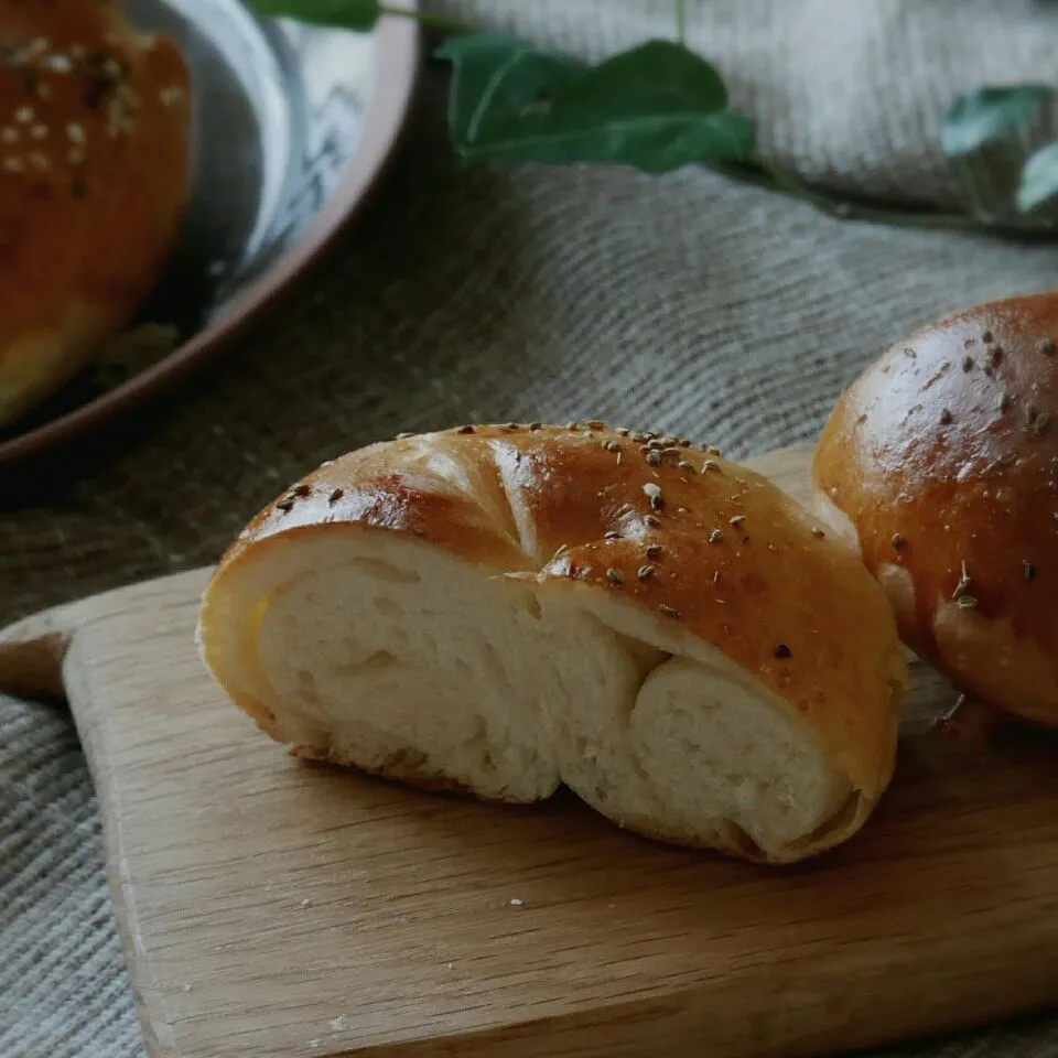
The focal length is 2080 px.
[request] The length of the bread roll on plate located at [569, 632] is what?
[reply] Roughly 97 mm at its longest.
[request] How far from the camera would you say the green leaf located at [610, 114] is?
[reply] The green leaf located at [610, 114] sits about 385 mm away.
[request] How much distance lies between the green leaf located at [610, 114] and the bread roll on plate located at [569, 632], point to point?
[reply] Around 136 mm.
